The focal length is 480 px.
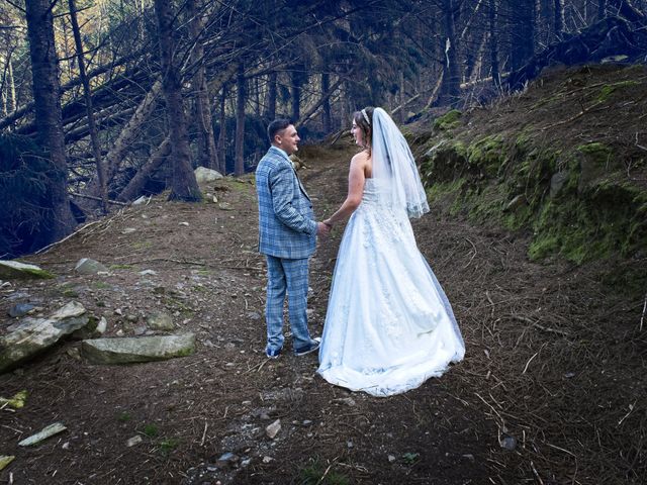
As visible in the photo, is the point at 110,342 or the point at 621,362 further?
the point at 110,342

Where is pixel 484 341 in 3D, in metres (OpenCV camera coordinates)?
(1.45, 0.88, 4.31)

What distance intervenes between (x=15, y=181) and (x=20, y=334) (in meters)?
8.23

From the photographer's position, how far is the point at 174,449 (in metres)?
3.18

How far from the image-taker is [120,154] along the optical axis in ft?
46.7

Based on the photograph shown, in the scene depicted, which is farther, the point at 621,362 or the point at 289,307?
the point at 289,307

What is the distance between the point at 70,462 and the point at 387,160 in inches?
131

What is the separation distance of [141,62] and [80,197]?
4.54m

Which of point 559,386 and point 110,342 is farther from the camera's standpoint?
point 110,342

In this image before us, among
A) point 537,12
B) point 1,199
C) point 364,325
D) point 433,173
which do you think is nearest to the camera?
point 364,325

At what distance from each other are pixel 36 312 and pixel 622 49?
43.8 ft

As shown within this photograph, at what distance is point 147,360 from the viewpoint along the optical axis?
4324 millimetres

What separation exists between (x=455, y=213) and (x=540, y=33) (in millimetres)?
14478

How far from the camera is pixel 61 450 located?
126 inches

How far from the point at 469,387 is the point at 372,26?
15.0 metres

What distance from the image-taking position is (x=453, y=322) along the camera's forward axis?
4289 millimetres

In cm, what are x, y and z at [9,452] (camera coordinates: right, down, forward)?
(-209, 140, 320)

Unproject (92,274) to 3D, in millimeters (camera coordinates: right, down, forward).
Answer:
(-2872, 396, 5973)

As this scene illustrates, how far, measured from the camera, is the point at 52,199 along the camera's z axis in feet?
37.4

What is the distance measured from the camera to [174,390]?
390cm

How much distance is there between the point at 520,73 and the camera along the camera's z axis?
12.6m

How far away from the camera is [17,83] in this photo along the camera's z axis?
1998 cm

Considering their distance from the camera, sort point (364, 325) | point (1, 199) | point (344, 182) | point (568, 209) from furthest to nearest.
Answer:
point (344, 182), point (1, 199), point (568, 209), point (364, 325)
